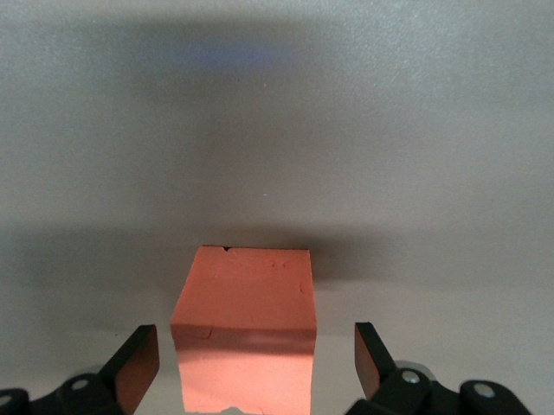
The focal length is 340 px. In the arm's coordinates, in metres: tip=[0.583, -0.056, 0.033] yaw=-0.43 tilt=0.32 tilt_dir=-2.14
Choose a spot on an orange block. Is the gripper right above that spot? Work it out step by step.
Orange block: pixel (243, 322)
Going straight down, the gripper lands at: (257, 330)
Gap right in the image ≈ -0.005 m
Gap up in the image ≈ 0.013 m
Image right, in the arm's axes = (cos(yaw), sin(yaw)) = (cos(-0.43), sin(-0.43)) = (0.909, -0.417)
Image up, in the arm's axes = (-sin(yaw), cos(yaw)) = (0.417, 0.909)
Move = gap right × image right + gap up × image up = -0.005 × (0.909, -0.417) + 0.013 × (0.417, 0.909) = (0.001, 0.014) m
Target = tip + move = (0.583, -0.056) + (0.001, 0.014) = (0.584, -0.042) m
Distance to move = √(0.001² + 0.014²) = 0.014 m
Lined up (within 0.02 m)? 0.014 < 0.02, so yes
